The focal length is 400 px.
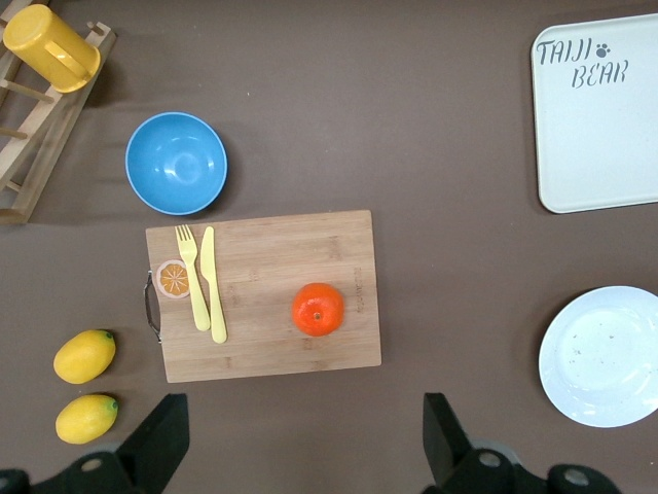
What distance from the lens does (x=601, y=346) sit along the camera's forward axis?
61.6 centimetres

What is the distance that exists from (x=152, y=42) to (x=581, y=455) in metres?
0.914

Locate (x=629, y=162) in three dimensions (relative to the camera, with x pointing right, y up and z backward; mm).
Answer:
(444, 133, -589)

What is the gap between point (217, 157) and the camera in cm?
55.3

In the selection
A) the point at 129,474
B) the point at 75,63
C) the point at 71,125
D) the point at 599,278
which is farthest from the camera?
the point at 599,278

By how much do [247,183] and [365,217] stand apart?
0.589ft

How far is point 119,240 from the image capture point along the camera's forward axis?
1.921 feet

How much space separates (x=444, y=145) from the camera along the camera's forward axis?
0.583 meters

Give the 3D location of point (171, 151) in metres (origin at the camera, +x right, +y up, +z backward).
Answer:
(-0.227, 0.140, -0.559)

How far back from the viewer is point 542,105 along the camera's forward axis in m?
0.578

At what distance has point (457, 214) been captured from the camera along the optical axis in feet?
1.952

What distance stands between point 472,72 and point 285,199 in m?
0.327

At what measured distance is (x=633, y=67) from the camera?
0.574m

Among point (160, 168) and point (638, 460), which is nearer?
point (160, 168)

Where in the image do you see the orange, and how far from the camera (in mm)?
(319,309), 537 mm

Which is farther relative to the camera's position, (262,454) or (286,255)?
(262,454)

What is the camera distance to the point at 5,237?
58.0 centimetres

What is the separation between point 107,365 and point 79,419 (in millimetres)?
78

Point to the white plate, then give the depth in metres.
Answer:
[601, 357], 0.618 metres
